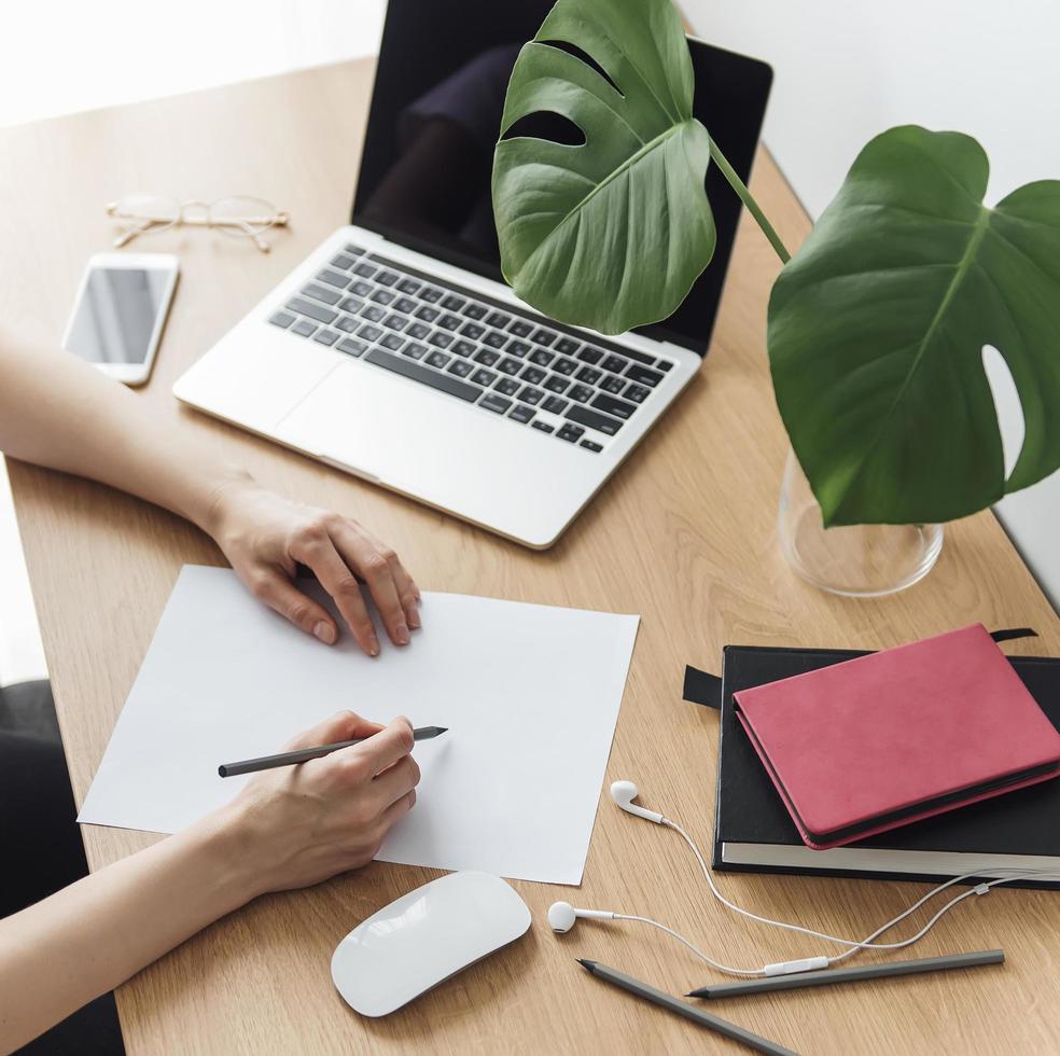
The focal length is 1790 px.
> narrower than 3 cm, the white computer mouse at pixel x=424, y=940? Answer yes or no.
No.
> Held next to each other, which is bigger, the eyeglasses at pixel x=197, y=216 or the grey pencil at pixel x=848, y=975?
The grey pencil.
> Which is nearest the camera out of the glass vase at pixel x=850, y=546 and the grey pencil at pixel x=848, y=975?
The grey pencil.
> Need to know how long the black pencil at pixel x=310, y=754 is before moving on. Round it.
12 cm.
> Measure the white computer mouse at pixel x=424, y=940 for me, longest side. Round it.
10 cm.
